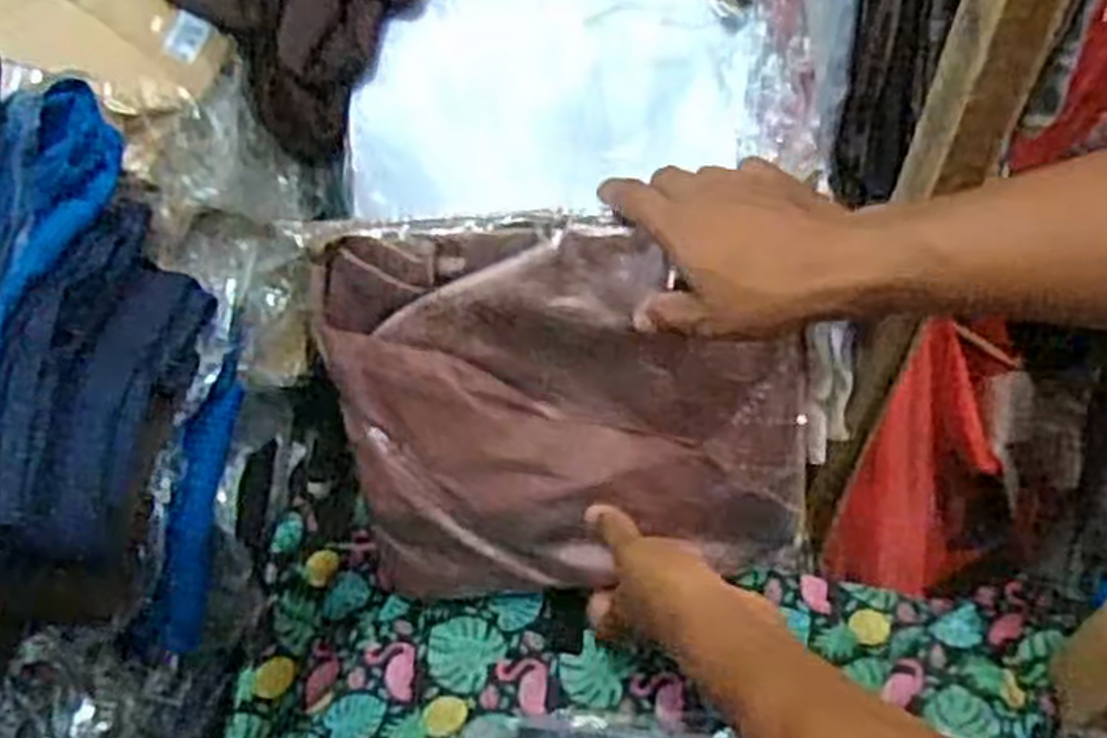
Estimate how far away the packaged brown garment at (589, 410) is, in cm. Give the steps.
Edges: (324, 370), (807, 370)
Real size ≈ 28.5 cm
Size in the image = 807 - 324 = 483 px
Focal length ≈ 1080 px
Depth = focal length * real size / size in the image = 1080 * 28.5 / 483 = 63.7 cm
